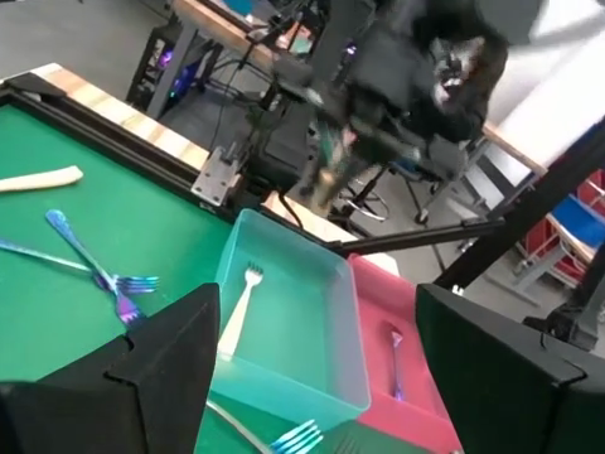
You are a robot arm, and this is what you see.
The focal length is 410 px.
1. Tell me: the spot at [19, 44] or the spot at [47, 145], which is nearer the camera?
The spot at [47, 145] is the nearer one.
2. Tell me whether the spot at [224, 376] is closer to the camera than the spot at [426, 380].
Yes.
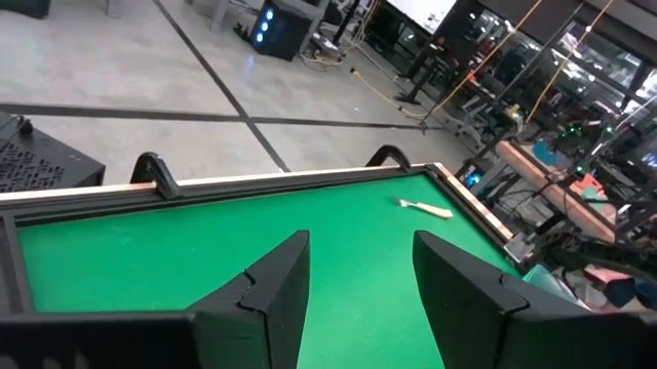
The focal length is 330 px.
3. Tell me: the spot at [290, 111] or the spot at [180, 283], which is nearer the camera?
The spot at [180, 283] is the nearer one.
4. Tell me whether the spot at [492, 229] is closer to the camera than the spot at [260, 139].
Yes.
